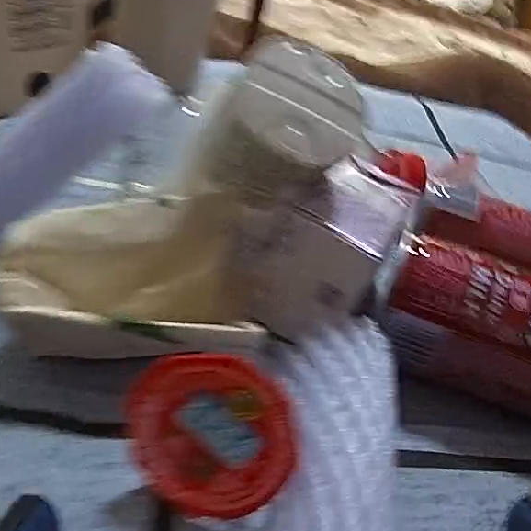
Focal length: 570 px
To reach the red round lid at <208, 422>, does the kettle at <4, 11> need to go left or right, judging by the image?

Right.

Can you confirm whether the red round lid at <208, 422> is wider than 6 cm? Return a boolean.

False

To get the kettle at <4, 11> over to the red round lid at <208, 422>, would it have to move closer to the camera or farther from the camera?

Closer.

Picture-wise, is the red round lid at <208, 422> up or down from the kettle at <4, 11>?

Down.

